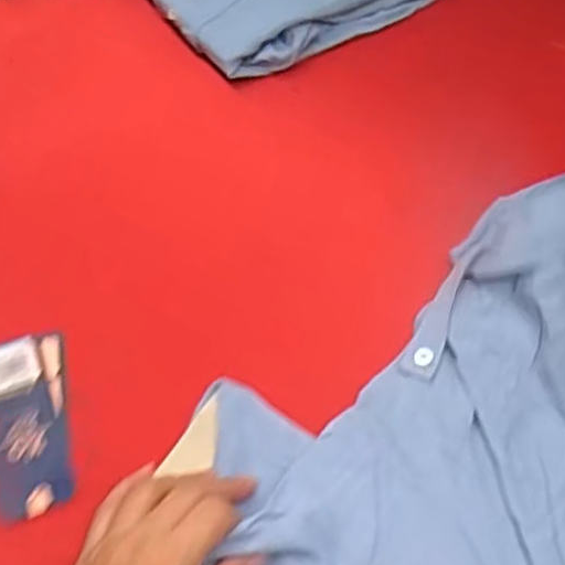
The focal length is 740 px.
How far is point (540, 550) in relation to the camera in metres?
0.395

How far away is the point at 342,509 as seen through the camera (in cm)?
41.1

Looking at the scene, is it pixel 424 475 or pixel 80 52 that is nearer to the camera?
pixel 424 475

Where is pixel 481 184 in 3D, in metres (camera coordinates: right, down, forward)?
(0.158, -0.077, 0.577)

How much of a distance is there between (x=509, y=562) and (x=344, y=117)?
1.248ft

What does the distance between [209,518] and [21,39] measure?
0.516 m

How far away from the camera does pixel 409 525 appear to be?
40.7 cm

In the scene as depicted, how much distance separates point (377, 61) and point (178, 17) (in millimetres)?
184

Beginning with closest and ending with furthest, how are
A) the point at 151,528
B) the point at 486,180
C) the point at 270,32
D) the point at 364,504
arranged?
the point at 151,528, the point at 364,504, the point at 486,180, the point at 270,32

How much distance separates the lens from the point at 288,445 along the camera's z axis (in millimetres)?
439

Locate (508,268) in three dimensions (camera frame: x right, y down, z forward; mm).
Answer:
(142, -9, 460)

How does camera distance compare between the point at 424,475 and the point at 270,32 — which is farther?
the point at 270,32

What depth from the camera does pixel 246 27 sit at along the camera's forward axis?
2.126ft

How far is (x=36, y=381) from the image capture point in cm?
48.8

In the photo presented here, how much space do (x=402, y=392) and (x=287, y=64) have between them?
329mm

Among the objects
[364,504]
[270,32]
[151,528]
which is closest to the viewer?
[151,528]

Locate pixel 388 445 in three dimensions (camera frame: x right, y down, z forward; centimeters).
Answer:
(6.3, 9.6, 43.8)

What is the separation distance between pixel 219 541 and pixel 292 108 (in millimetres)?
377

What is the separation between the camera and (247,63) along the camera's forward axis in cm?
63.7

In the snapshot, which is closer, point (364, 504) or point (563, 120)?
point (364, 504)

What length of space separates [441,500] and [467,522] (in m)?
0.018

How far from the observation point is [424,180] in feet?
1.930

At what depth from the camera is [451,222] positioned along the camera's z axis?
55.9 cm
